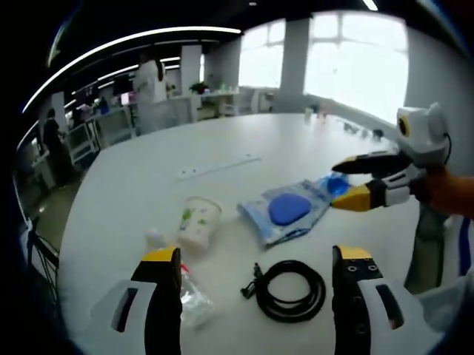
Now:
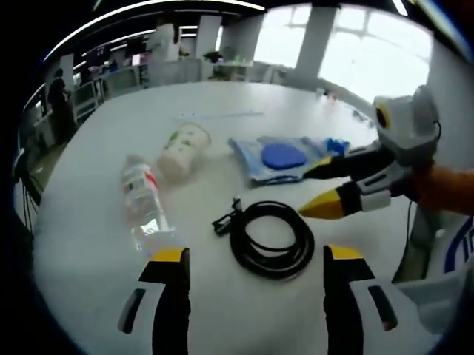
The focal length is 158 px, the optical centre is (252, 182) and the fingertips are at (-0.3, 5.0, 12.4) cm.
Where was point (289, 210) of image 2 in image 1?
[302, 264]
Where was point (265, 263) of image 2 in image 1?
[287, 312]
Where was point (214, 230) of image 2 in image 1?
[243, 295]
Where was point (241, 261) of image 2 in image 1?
[268, 314]
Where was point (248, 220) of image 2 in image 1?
[269, 280]
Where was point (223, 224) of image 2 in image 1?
[249, 289]
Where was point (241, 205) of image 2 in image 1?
[261, 271]
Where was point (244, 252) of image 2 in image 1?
[269, 307]
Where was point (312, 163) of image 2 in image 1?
[316, 209]
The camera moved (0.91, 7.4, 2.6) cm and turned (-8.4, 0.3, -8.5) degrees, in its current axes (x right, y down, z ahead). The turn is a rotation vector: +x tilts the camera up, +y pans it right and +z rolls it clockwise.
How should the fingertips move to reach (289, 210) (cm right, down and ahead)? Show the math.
In image 1: (302, 264)
Lens distortion: too large to triangulate
Estimated depth ≈ 22.2 cm
Right of the camera ≈ 5.5 cm
Down from the camera ≈ 4.1 cm
Offset = (right, down, depth) - fingertips = (5.5, 4.1, 22.2) - (-0.3, 5.0, 12.4) = (5.8, -0.9, 9.8) cm
Between the fingers? no
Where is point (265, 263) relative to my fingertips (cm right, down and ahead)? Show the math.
In image 1: (287, 312)
Lens distortion: too large to triangulate
Estimated depth ≈ 16.2 cm
Right of the camera ≈ 1.5 cm
Down from the camera ≈ 9.2 cm
Offset = (right, down, depth) - fingertips = (1.5, 9.2, 16.2) - (-0.3, 5.0, 12.4) = (1.8, 4.2, 3.8) cm
Between the fingers? no
